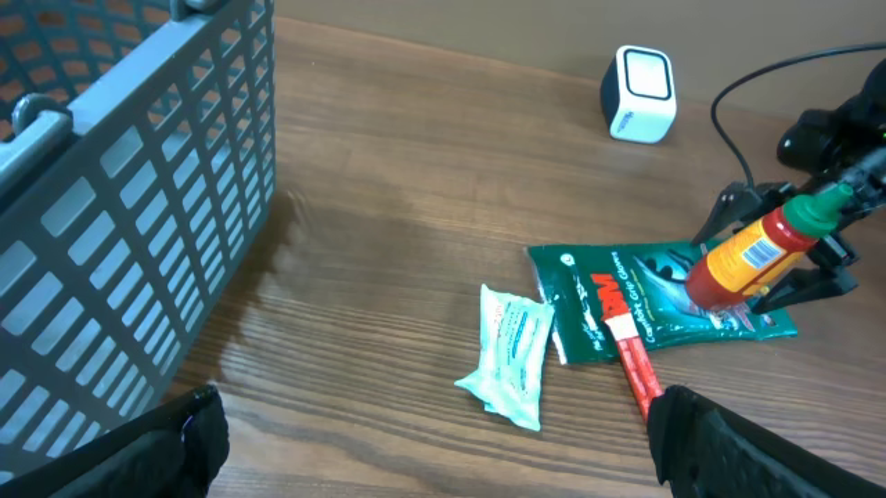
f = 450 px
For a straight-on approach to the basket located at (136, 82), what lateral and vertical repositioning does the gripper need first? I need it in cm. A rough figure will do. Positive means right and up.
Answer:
-13, +5
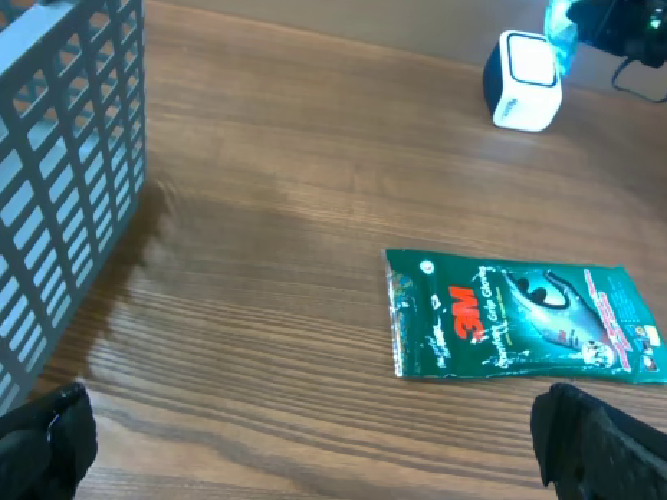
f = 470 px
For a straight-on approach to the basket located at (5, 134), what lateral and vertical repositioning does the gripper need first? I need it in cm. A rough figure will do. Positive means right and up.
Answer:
-15, +2
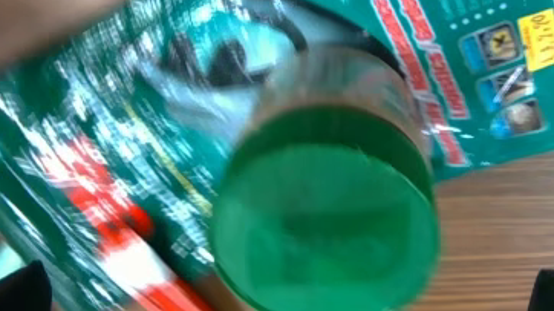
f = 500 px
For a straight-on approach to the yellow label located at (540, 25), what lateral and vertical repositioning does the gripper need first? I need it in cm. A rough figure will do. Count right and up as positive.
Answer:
+9, +3
